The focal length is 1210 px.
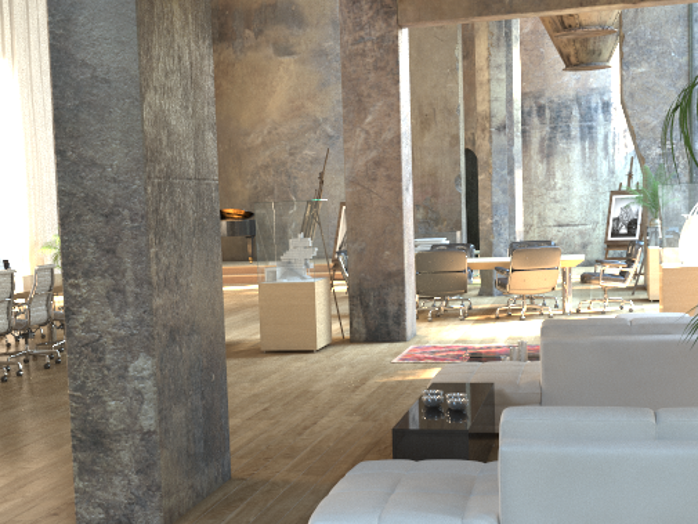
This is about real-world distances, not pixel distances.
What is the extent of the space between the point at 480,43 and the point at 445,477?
579 inches

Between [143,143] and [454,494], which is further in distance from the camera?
[143,143]

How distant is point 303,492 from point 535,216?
2034 centimetres

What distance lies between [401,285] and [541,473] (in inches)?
348

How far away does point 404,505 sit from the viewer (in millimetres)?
4462

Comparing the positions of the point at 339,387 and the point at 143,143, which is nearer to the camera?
the point at 143,143

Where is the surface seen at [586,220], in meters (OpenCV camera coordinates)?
(4.87, -0.83, 25.97)

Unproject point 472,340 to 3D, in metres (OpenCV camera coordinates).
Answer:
(1.28, 0.84, 13.00)

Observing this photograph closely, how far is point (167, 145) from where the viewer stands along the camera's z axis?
18.9 feet

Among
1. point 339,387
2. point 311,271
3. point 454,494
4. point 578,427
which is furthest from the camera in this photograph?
point 311,271

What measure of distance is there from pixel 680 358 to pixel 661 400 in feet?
0.88

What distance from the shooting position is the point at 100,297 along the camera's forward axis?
5539 mm

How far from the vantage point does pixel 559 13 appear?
42.0 feet

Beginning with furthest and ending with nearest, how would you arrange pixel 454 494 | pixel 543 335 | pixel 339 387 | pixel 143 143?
pixel 339 387
pixel 543 335
pixel 143 143
pixel 454 494

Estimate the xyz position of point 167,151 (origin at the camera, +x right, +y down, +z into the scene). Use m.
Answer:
(-0.86, -0.53, 5.77)

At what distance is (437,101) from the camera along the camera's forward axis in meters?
19.9

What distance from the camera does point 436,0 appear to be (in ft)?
42.1

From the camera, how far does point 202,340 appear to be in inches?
244

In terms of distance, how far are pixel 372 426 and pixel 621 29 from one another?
12471 mm

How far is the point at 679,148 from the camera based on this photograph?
61.4ft

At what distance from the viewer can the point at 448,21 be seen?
1292 cm

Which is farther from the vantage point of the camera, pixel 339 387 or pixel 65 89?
pixel 339 387

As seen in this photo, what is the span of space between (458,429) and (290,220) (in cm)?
3615
